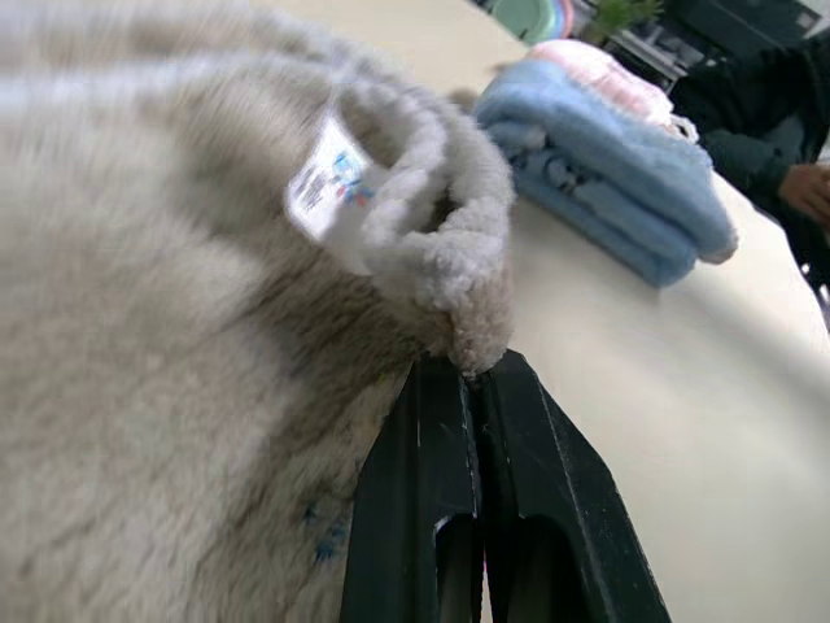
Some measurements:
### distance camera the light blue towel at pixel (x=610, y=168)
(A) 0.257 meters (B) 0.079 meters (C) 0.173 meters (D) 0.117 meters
(A)

